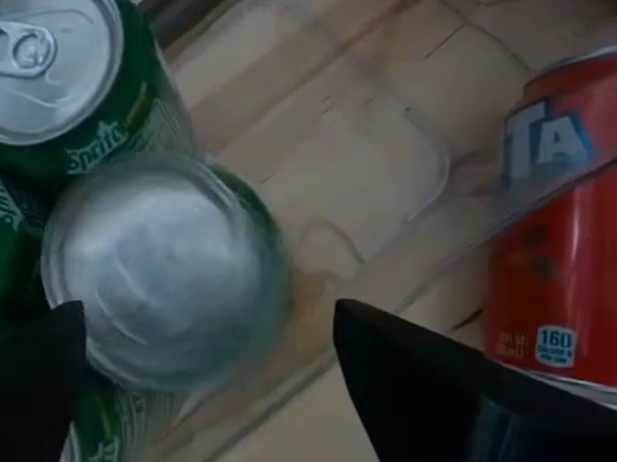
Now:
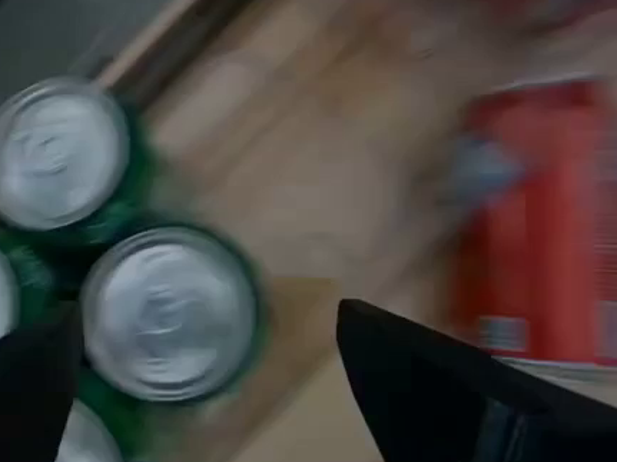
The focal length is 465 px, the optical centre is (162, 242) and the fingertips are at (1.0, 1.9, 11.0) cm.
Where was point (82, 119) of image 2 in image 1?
[75, 12]
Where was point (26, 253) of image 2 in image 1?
out of view
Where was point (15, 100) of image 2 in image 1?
out of view
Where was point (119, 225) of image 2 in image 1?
[104, 154]
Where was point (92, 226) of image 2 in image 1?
[71, 151]
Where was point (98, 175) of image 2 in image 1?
[85, 85]
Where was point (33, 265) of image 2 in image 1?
out of view
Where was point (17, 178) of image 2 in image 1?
out of view
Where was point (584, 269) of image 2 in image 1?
out of view
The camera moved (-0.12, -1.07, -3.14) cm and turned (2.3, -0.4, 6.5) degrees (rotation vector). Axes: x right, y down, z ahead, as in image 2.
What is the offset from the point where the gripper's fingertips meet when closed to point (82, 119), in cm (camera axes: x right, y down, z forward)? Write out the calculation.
Match in image 1: (75, 12)
Lens distortion: small
Without the rotation = (75, 12) rotated by (-2.3, 0.4, -6.5) degrees = (56, 46)
Shift in y = 46 − 119 = -73 px
Pixels from centre = 46 − 242 = -196 px
Depth = (focal length × move down − pixels from centre × move ahead) / shift = (465 × (-1.07) − (-196) × (-3.14)) / (-73) = (-497.55 − 615.44) / (-73) = -1112.99 / (-73) = 15.2 cm
Right of the camera = (x − centre x) × depth / focal length = (82 − 162) × 15.2 / 465 = -2.6 cm
Down from the camera = (y − centre y) × depth / focal length = (119 − 242) × 15.2 / 465 = -4.0 cm
From the fingertips = (right, down, depth) − fingertips = (-2.6, -4.0, 15.2) − (1.0, 1.9, 11.0) = (-3.6, -5.9, 4.2) cm
Would closing now pinch that exact spot? no
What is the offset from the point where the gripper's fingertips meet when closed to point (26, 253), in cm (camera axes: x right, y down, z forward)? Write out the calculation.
Match in image 1: out of view, so can't triangulate
Depth by eye ≈ 16.6 cm
Right of the camera = (x − centre x) × depth / focal length = (26 − 162) × 16.6 / 465 = -4.9 cm
Down from the camera = (y − centre y) × depth / focal length = (253 − 242) × 16.6 / 465 = 0.4 cm
From the fingertips = (right, down, depth) − fingertips = (-4.9, 0.4, 16.6) − (1.0, 1.9, 11.0) = (-5.9, -1.5, 5.6) cm
Would closing now pinch that exact spot? no
